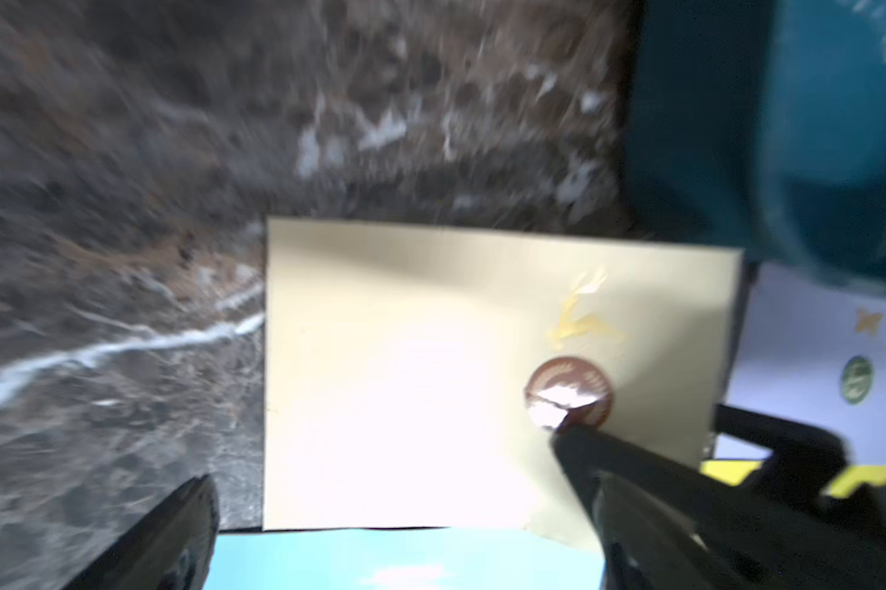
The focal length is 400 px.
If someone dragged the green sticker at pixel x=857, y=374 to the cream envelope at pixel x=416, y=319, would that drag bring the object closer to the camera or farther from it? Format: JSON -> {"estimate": "closer"}
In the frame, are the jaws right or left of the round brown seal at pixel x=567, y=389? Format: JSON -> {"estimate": "left"}
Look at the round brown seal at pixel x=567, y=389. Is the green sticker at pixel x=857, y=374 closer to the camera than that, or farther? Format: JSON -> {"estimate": "farther"}
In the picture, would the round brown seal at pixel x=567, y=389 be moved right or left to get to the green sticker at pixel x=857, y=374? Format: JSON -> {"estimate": "right"}
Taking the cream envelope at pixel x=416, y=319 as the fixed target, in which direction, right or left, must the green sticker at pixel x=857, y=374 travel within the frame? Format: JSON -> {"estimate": "left"}
